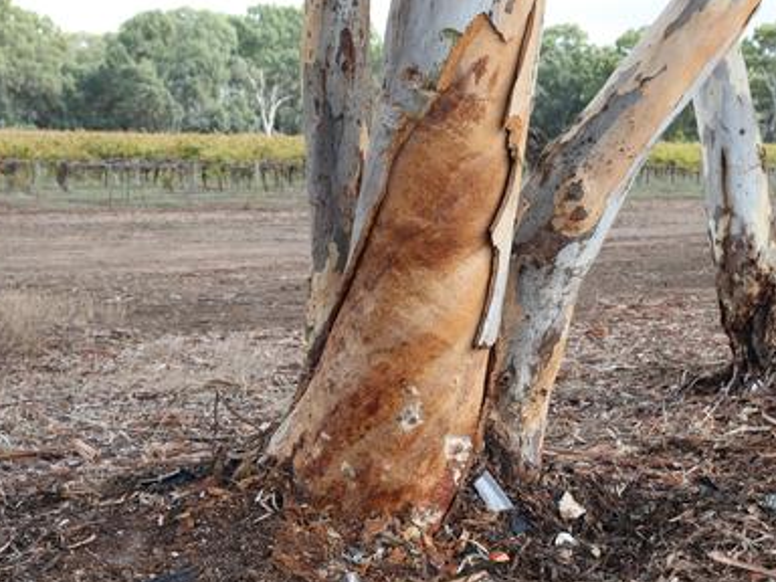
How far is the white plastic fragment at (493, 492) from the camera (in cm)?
375.6
